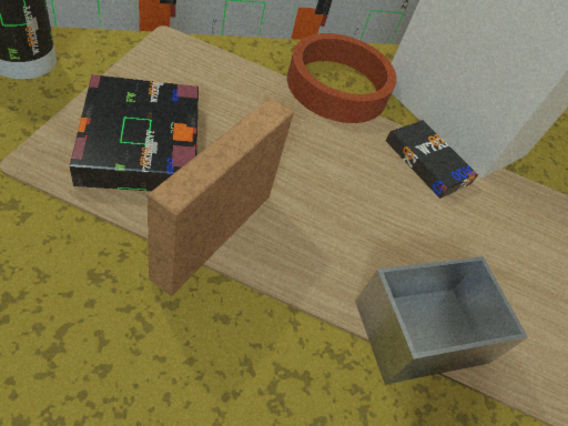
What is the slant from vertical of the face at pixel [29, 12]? 0 degrees
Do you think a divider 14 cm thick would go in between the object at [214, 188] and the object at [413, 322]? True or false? false
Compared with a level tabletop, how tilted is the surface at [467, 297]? 90 degrees
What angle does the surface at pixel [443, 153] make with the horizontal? 0 degrees
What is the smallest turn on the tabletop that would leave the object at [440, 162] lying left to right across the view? 57 degrees
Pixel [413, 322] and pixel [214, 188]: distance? 15 cm
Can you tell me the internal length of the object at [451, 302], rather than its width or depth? 7 cm
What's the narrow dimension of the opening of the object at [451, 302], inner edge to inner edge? 5 cm
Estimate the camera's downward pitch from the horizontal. 51 degrees
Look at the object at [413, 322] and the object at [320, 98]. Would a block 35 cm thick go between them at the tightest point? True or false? false
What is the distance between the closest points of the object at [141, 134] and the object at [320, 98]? 8 cm
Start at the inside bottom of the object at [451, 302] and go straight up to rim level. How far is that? 4 cm
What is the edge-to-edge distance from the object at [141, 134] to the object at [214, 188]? 2 cm
